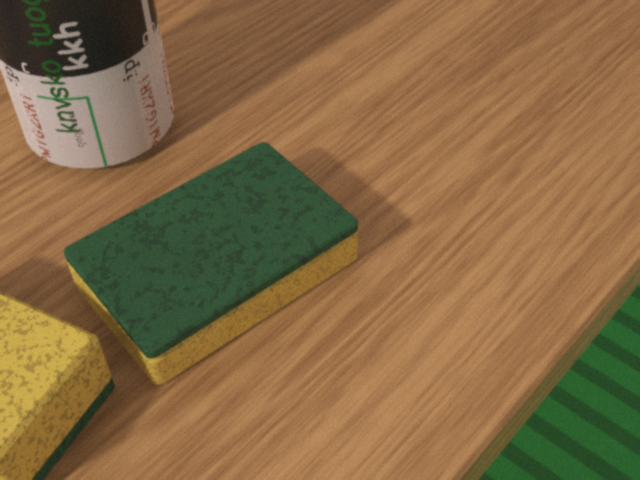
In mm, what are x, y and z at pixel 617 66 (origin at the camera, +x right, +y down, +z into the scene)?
(159, -93, 457)

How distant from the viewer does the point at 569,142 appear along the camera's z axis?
1.370 ft

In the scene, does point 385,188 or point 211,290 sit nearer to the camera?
point 211,290

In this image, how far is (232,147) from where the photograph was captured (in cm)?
41.8

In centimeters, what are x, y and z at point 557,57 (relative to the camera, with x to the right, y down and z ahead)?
(12.9, -9.9, 46.3)

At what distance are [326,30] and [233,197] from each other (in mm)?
163

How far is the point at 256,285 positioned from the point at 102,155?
11.7 cm

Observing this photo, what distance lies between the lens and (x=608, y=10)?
0.49 metres

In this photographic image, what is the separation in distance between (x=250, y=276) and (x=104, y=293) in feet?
0.18

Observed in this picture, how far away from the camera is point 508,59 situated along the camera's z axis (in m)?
0.46

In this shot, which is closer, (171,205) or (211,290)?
(211,290)

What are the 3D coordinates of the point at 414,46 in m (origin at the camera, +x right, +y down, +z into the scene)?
(0.052, -0.107, 0.472)

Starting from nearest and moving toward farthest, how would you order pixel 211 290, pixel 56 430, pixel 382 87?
pixel 56 430, pixel 211 290, pixel 382 87

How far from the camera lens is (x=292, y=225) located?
0.35 m

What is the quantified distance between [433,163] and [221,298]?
138 mm

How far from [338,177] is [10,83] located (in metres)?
0.15

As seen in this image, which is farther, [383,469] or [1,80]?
[1,80]

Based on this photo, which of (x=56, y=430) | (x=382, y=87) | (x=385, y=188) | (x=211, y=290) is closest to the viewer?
(x=56, y=430)

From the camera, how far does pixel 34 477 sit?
11.69 inches

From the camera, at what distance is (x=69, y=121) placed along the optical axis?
38.0 cm

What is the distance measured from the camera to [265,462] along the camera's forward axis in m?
0.31

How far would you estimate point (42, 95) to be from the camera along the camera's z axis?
37.1 cm
